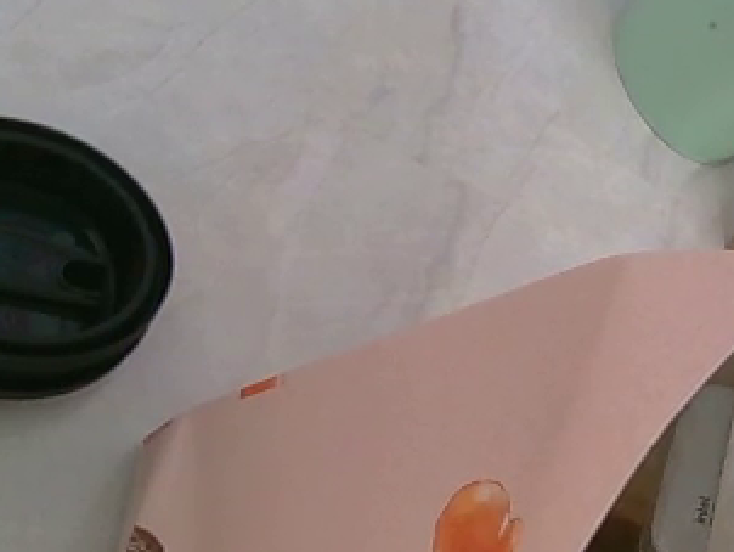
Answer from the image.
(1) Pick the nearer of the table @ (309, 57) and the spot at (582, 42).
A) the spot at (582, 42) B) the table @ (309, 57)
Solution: B
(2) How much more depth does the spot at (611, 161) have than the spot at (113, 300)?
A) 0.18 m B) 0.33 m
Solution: A
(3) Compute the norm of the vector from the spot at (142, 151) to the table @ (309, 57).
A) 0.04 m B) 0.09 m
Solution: B
